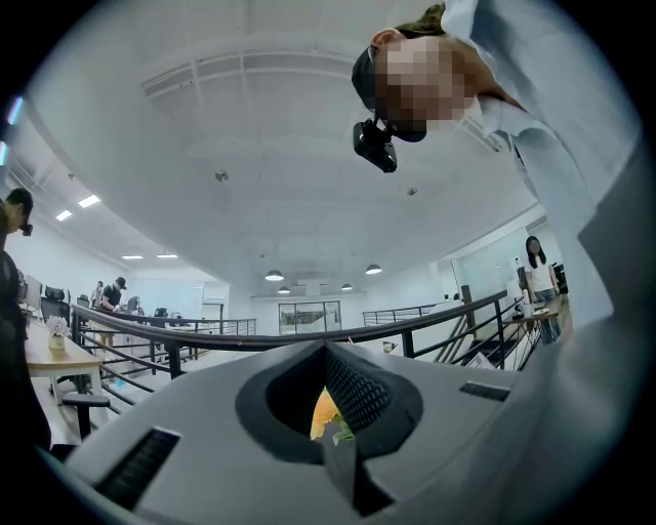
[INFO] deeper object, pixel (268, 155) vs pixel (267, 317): pixel (267, 317)
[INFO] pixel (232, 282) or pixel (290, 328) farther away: pixel (290, 328)
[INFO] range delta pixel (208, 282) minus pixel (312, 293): -1.84 meters
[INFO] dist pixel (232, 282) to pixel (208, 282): 1.16 meters
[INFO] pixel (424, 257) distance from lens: 3.99 meters
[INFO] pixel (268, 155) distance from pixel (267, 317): 6.23 meters
